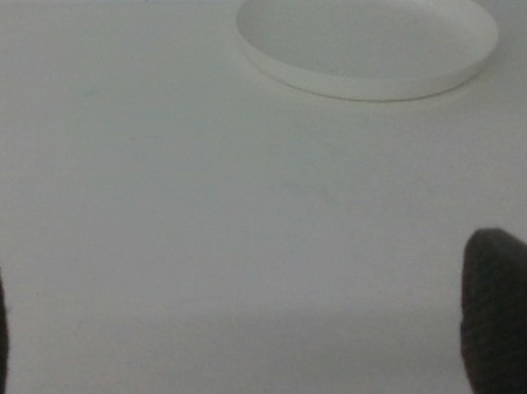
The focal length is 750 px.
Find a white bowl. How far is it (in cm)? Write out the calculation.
Pixel: (354, 35)
Opposite edges: (241, 38), (497, 38)
Span in pixels = 497 - 241 = 256 px
Physical span ≈ 18.0 cm
Distance from the camera = focal length · physical span / span in pixels = 750 · 18.0 / 256 = 52.7 cm
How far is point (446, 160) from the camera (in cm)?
42.7
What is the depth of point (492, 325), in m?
0.107
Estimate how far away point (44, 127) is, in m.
0.467
